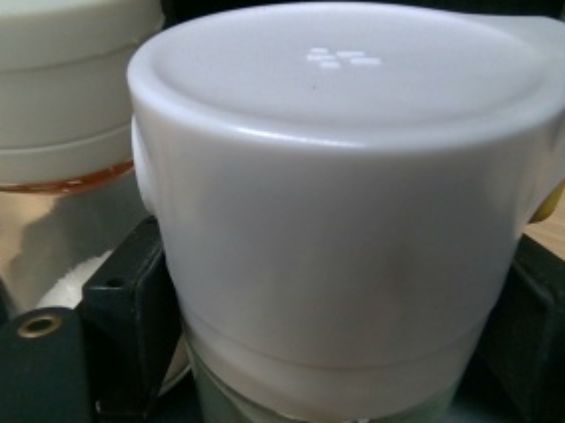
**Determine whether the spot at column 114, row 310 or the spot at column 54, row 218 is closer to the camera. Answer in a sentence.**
The spot at column 114, row 310 is in front.

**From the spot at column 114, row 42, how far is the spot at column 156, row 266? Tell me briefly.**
Roughly 46 mm in a straight line.

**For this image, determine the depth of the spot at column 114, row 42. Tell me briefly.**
85 mm or so.

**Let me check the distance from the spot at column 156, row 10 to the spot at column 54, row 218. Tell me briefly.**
Roughly 54 mm.

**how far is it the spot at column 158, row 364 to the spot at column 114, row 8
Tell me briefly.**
Straight line: 67 mm.

